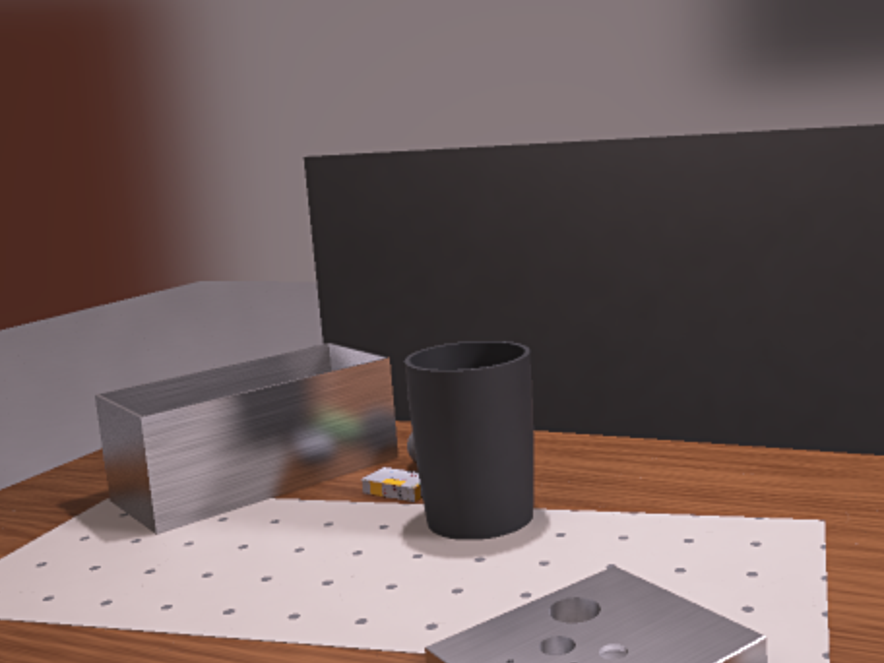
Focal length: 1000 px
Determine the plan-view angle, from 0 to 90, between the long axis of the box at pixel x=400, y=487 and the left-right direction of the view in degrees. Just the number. 36
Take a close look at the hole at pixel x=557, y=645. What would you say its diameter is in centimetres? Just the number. 2.2
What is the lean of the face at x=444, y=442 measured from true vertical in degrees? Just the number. 2
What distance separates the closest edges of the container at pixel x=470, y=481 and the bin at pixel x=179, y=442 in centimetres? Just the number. 14.0
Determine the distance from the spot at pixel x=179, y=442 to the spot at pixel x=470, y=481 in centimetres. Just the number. 27.1
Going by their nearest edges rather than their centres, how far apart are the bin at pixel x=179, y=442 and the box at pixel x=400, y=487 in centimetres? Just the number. 4.8
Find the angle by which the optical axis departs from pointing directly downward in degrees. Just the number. 78
